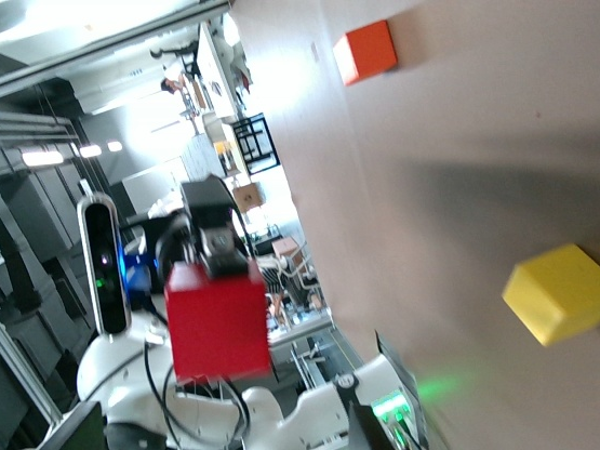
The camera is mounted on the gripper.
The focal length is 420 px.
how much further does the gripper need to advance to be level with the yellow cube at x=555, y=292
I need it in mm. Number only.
130
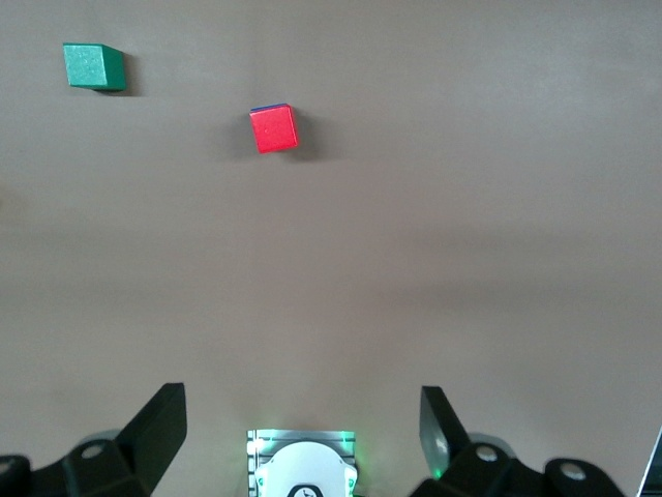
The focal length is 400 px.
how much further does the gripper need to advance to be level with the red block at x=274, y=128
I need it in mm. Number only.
361
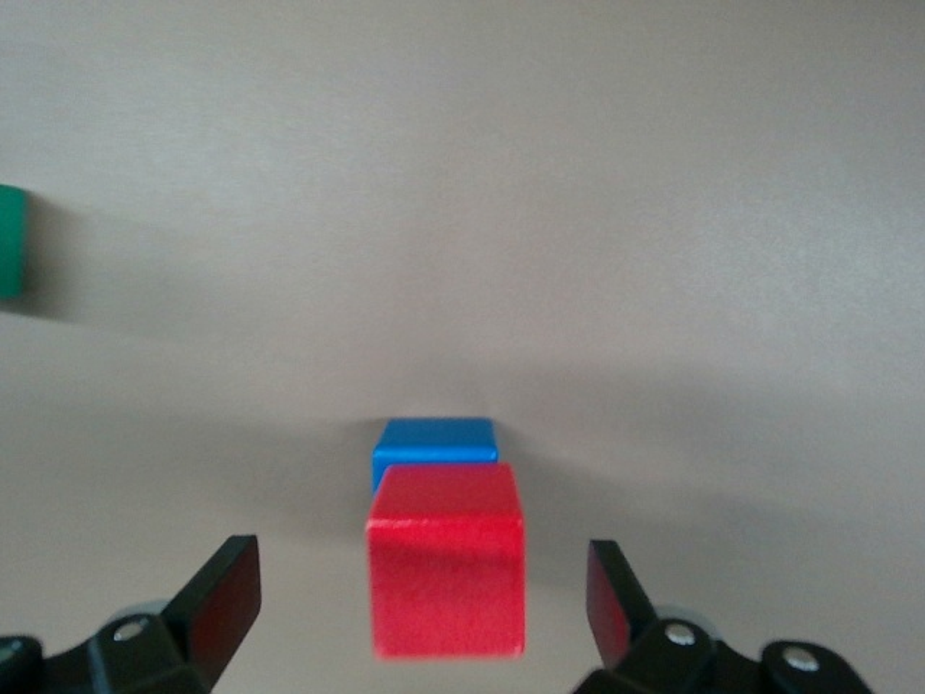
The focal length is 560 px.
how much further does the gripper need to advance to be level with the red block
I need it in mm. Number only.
8
